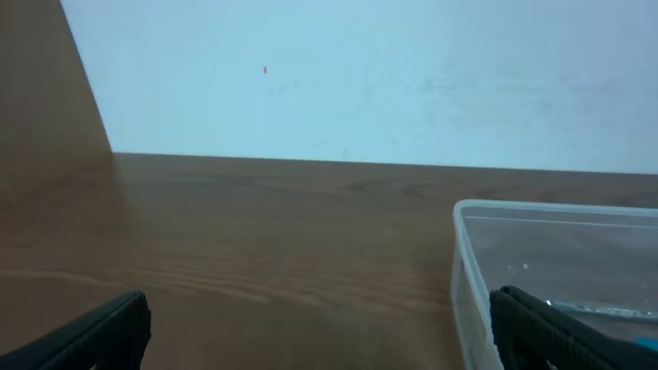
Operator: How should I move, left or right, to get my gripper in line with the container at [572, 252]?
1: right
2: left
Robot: 1
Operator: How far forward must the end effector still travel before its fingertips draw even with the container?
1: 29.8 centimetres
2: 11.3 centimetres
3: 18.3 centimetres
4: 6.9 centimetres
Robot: 3
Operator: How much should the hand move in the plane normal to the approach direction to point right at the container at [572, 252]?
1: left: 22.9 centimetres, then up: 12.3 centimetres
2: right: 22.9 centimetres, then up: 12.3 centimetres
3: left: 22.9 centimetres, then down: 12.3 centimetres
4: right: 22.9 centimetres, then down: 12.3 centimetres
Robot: 4
